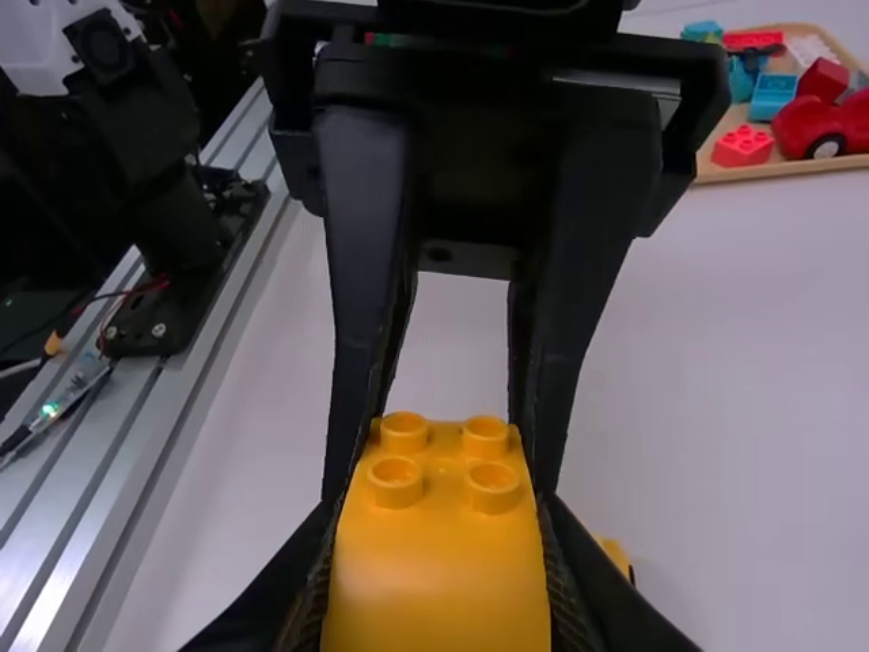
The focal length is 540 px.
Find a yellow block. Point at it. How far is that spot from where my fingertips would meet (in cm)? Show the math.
Where the fingertips would meet: at (440, 527), depth ≈ 9.5 cm
Yellow block: at (439, 571), depth ≈ 6.9 cm
Ahead = object depth − fingertip depth = 6.9 − 9.5 = -2.6 cm
Right of the fingertips ≈ 0.0 cm
Down from the fingertips ≈ -0.4 cm
Straight-line distance = √(ahead² + right² + down²) = √((-2.6)² + 0.0² + (-0.4)²) = 2.6 cm
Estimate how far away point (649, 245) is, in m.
0.40
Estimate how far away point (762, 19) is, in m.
0.61
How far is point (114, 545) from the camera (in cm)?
29.2
